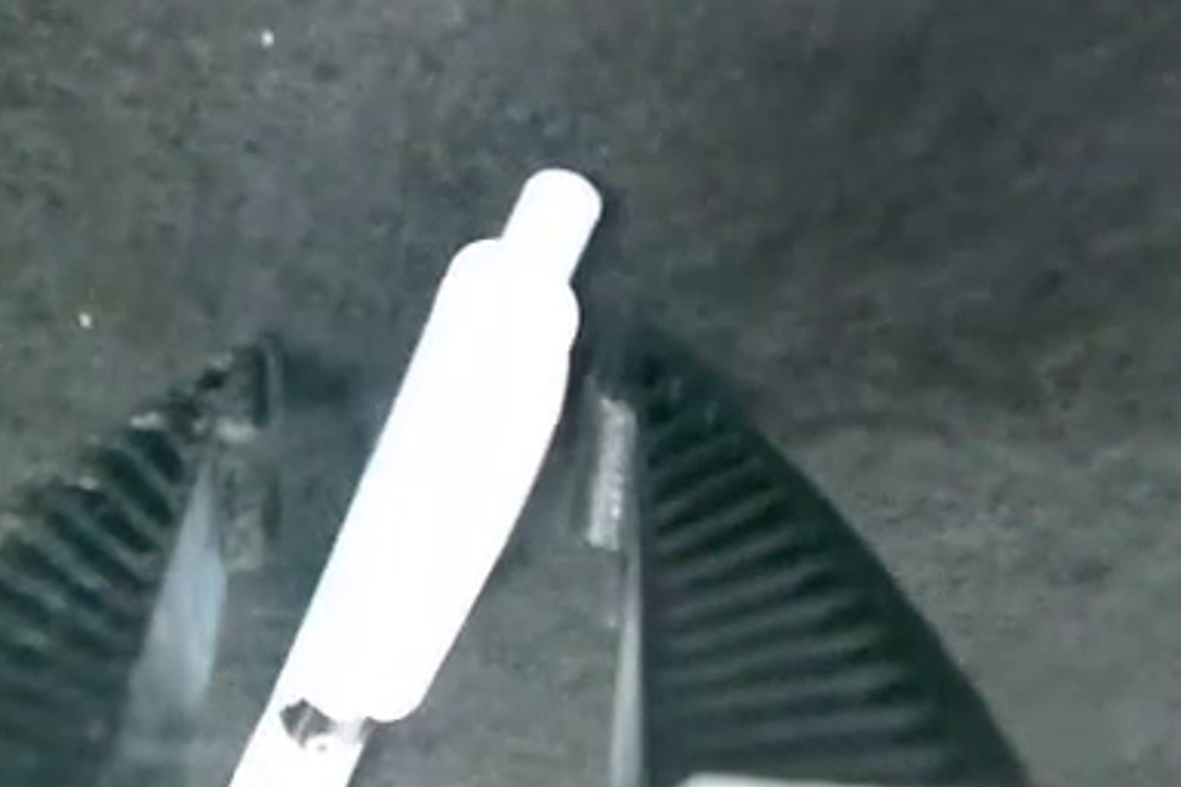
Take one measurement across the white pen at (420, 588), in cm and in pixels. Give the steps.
Real span ~ 1.5 cm
Endpoints: (333, 552), (472, 610)
Span in pixels = sqrt((472 - 333)**2 + (610 - 552)**2) = 151 px
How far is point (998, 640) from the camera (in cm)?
13.2
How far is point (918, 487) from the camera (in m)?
0.121
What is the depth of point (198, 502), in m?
0.111
